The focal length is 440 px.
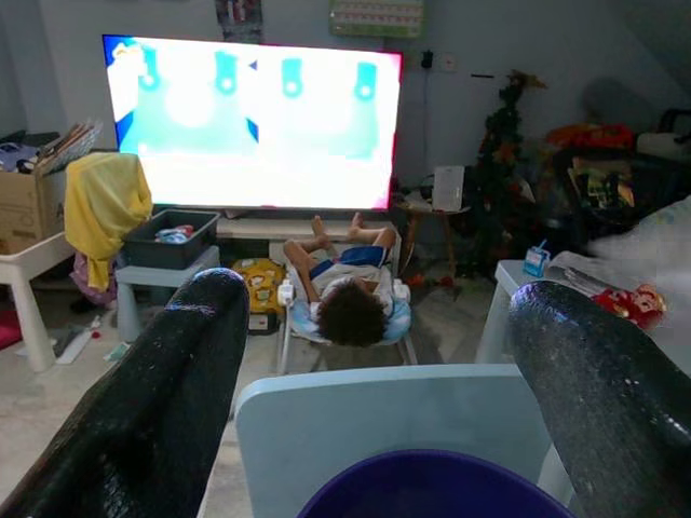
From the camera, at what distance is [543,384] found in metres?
0.09

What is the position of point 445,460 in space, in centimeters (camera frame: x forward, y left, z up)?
(43.9, -9.7, -20.5)

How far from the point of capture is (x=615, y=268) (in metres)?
1.20

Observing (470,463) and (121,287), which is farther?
(121,287)

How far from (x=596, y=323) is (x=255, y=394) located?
420 mm

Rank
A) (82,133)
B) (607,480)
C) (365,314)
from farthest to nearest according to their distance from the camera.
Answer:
(82,133)
(365,314)
(607,480)

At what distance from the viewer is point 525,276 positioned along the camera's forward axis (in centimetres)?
116.0

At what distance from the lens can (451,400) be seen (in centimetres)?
48.7

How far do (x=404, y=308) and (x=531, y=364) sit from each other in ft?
4.04

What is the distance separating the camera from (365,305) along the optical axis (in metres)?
1.16

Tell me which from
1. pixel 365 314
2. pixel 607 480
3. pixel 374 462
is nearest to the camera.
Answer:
pixel 607 480

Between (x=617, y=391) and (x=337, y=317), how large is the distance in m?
1.07

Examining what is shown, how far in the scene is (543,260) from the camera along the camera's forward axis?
3.742 ft

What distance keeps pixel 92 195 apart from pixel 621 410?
153.3cm

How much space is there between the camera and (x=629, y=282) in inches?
43.78

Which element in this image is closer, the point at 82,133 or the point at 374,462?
the point at 374,462

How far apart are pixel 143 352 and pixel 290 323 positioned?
1.18m

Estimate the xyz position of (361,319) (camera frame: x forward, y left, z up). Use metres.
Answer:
(1.141, -0.034, -0.166)

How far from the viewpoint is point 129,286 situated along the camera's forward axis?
1.48 m

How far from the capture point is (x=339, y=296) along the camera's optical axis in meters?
1.15

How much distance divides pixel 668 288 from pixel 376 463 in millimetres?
1028

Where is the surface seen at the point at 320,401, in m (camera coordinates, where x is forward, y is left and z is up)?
(0.462, 0.029, -0.153)

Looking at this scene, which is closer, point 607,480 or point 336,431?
point 607,480
